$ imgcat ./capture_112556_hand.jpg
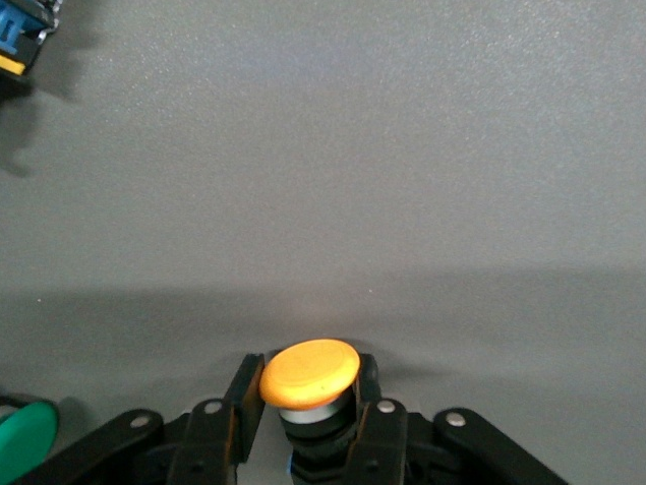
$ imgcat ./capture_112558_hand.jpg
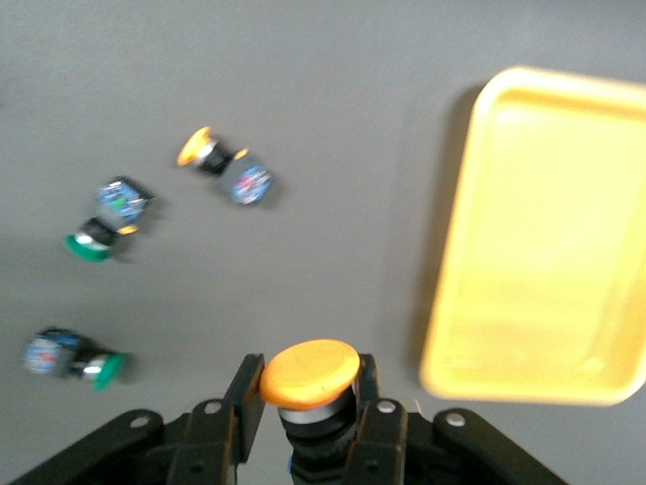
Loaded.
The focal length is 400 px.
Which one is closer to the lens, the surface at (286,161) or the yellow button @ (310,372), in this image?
the yellow button @ (310,372)

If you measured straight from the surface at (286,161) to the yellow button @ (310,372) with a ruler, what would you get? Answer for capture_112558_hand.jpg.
roughly 27.0 cm

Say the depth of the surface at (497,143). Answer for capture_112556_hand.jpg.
roughly 15.4 cm

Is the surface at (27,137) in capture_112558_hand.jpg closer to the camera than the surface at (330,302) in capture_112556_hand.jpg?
no

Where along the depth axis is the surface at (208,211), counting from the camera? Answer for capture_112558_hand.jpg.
roughly 38.7 cm

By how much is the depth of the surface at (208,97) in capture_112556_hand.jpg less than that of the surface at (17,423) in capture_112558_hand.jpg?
26.9 cm

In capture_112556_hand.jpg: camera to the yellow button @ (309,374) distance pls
roughly 14.7 cm

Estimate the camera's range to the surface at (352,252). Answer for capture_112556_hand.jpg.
roughly 16.3 cm

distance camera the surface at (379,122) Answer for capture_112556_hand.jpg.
roughly 15.4 cm

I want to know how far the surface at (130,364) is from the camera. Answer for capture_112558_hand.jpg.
roughly 41.8 cm

